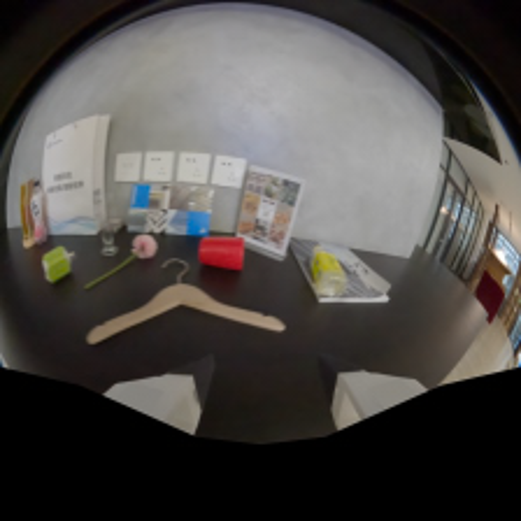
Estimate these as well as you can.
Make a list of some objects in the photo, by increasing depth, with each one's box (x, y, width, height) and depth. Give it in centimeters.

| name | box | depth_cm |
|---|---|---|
| wooden clothes hanger | [86, 258, 200, 86] | 32.8 |
| small glass | [100, 221, 19, 35] | 36.7 |
| yellow bottle | [312, 247, 35, 51] | 39.6 |
| red cup | [198, 237, 46, 33] | 40.3 |
| pink flower | [133, 235, 25, 23] | 40.6 |
| white wall socket | [114, 154, 28, 27] | 43.9 |
| white wall socket | [144, 151, 30, 30] | 46.3 |
| white wall socket | [177, 154, 35, 30] | 48.9 |
| magazine | [291, 240, 100, 62] | 49.4 |
| magazine | [237, 165, 68, 95] | 49.4 |
| white wall socket | [212, 156, 35, 32] | 51.2 |
| magazine | [128, 184, 86, 53] | 51.6 |

